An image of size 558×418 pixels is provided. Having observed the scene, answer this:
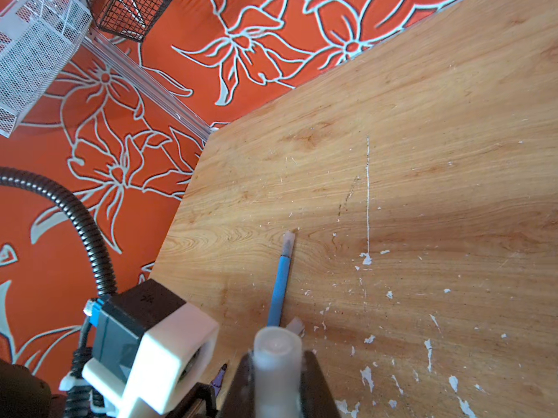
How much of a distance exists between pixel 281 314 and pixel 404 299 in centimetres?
15.2

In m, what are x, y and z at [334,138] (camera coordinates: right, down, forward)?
(0.088, -0.105, 0.445)

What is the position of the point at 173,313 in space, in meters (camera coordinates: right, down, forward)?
(-0.049, 0.045, 0.131)

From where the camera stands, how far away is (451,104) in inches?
12.95

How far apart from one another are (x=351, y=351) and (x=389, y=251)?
0.10 meters

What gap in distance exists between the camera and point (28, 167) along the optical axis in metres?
0.58

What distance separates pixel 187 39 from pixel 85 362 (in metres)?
0.66

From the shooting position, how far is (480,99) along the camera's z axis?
1.005ft

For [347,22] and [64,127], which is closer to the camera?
[347,22]

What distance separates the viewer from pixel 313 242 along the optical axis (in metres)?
0.38

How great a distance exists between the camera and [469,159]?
0.938 ft

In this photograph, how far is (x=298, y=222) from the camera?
0.41 meters

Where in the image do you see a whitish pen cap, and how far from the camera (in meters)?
(276, 380), 0.081 meters

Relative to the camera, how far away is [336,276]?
33.0 cm

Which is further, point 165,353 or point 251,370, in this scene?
point 165,353

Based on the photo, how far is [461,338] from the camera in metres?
0.23

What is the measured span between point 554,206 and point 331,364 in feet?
0.76

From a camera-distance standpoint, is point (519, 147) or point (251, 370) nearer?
point (251, 370)
